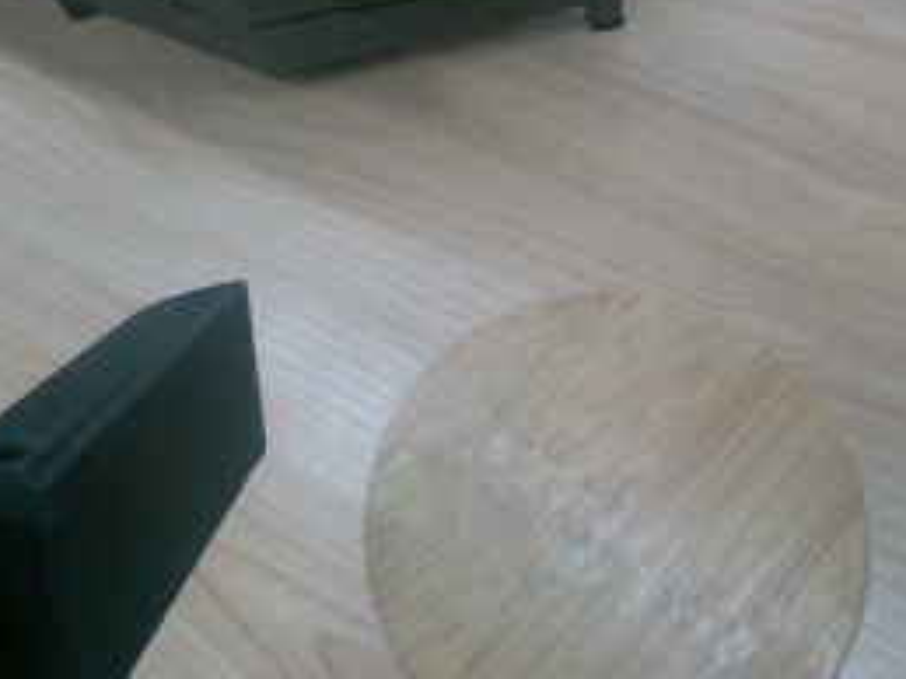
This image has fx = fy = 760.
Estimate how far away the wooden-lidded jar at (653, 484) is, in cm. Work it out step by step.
Actual size ≈ 6.4 cm
Edges: (369, 484), (858, 484)
Size in pixels = 858 - 369 = 489 px
Depth = focal length * actual size / size in pixels = 760 * 6.4 / 489 = 9.9 cm
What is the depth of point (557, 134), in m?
0.266
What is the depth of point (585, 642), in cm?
8.9
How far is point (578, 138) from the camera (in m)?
0.265
